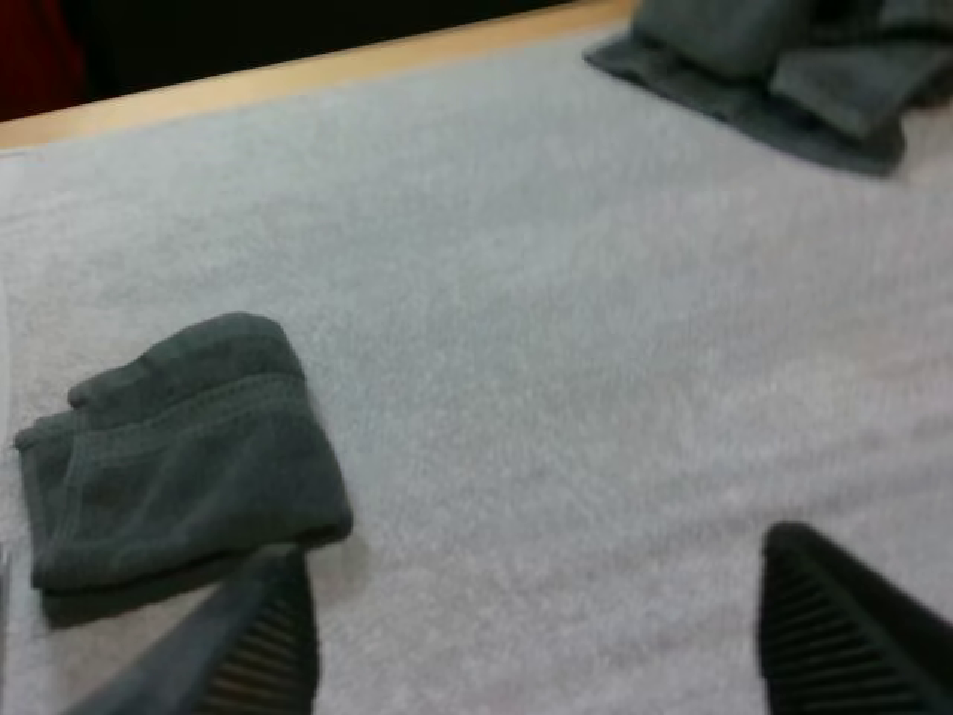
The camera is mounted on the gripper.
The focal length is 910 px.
* **width of the small towel seen at x=186, y=461 (cm):** 14.8
